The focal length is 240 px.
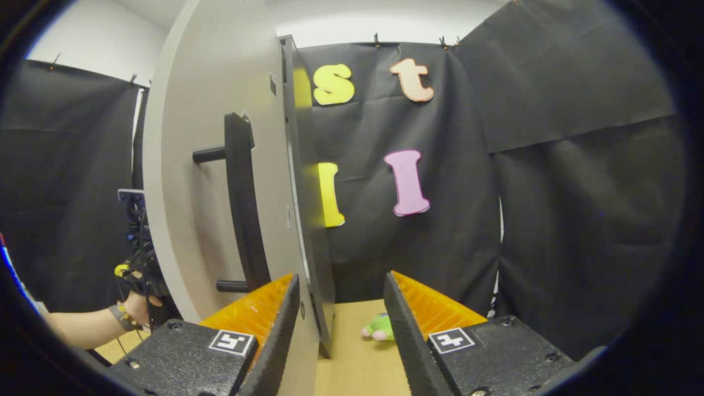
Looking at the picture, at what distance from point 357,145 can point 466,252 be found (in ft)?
2.345

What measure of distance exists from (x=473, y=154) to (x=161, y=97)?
103.1 cm

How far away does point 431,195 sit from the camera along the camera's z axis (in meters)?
0.924

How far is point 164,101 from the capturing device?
0.107 m

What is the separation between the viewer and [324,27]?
97.3 cm

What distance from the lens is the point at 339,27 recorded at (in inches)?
37.98

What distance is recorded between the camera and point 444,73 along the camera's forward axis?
89.1 centimetres

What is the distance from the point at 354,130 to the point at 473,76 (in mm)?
638

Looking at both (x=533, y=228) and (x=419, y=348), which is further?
(x=533, y=228)

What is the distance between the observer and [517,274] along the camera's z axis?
78.5 cm

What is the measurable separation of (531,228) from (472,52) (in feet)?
2.918

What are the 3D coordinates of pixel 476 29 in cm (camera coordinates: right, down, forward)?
(58.1, -83.3, 66.5)

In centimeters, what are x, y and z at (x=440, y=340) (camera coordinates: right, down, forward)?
(3.4, 6.1, 6.8)

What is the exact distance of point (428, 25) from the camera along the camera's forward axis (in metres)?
0.908

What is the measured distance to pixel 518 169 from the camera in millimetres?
740

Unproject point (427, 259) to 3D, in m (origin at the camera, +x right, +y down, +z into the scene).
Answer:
(0.330, 0.304, 0.946)

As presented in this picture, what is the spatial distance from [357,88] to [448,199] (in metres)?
0.685

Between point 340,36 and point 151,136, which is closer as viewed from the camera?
point 151,136

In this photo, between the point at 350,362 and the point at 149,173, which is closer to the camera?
the point at 149,173

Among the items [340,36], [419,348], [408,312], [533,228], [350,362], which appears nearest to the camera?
[419,348]

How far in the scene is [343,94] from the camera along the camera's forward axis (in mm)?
958

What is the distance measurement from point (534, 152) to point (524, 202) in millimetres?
224

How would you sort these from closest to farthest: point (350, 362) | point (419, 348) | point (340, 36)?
point (419, 348) < point (350, 362) < point (340, 36)
